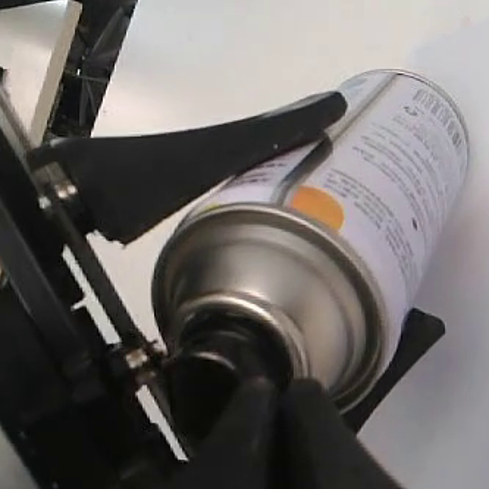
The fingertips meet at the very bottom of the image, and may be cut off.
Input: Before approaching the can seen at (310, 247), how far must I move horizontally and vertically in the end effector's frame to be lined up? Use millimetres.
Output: 7 to the right; 30 up
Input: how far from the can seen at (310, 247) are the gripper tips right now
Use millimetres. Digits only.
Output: 43
